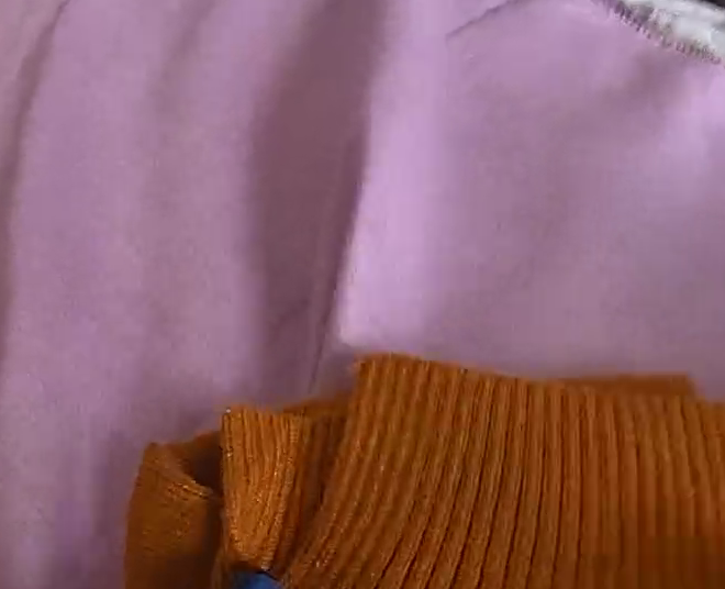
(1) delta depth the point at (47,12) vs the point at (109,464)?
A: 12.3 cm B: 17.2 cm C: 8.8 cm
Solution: B
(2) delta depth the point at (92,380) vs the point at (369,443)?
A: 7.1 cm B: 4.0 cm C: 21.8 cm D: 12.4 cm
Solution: B
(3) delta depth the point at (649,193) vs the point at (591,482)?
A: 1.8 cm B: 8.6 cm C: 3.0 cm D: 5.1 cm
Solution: B
